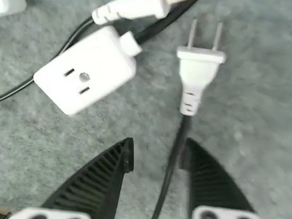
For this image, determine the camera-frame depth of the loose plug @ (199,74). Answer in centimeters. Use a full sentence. In camera coordinates, the loose plug @ (199,74) has a depth of 12.4 cm.
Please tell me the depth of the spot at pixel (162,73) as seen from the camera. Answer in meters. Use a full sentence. In this image, the depth of the spot at pixel (162,73) is roughly 0.138 m.
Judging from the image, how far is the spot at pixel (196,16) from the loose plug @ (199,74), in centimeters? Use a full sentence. Between the spot at pixel (196,16) and the loose plug @ (199,74), the distance is 3.2 cm.
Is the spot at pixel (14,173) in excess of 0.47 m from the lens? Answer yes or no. No
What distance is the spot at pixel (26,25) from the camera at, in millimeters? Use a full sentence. Relative to the camera, the spot at pixel (26,25) sits at a depth of 132 mm.
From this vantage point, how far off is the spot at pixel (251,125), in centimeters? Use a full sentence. The spot at pixel (251,125) has a depth from the camera of 14.8 cm.
